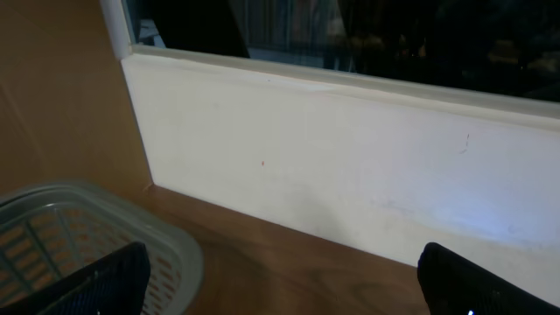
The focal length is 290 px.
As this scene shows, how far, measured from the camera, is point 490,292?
0.063 meters

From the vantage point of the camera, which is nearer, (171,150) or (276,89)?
(276,89)

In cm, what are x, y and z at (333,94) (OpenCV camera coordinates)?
(9.1, -11.2, 49.7)

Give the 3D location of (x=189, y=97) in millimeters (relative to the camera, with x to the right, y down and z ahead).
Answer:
(-203, -132, 622)

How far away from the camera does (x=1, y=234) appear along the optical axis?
1.154 feet

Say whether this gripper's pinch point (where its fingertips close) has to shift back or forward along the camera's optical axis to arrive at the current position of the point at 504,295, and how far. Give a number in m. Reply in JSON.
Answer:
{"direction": "back", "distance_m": 0.035}

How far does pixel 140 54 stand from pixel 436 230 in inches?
28.94

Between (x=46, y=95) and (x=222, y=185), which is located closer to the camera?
(x=46, y=95)

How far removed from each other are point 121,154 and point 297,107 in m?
0.464

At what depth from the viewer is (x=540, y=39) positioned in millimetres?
397

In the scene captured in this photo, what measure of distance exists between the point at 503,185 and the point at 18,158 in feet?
2.725

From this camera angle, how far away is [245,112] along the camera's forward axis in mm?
587

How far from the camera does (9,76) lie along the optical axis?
0.457 meters

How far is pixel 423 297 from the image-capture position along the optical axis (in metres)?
0.558

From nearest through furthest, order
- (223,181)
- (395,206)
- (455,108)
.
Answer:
(455,108), (395,206), (223,181)

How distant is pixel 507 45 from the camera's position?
41.3cm

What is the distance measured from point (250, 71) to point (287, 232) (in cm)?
38.4

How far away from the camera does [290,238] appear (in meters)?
0.676

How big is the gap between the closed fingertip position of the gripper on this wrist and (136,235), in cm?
30.9

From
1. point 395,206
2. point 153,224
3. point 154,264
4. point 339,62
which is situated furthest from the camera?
point 395,206

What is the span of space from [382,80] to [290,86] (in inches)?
6.46

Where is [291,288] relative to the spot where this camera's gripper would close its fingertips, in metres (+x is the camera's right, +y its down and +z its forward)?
(0.021, 0.229, 0.475)

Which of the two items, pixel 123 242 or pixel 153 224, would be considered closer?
pixel 153 224

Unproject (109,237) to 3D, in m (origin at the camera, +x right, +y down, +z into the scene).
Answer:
(-0.234, 0.108, 0.384)

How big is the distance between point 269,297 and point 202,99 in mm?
428

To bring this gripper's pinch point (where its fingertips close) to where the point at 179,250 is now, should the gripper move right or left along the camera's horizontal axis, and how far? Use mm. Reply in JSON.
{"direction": "left", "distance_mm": 109}

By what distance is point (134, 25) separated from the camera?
2.081 ft
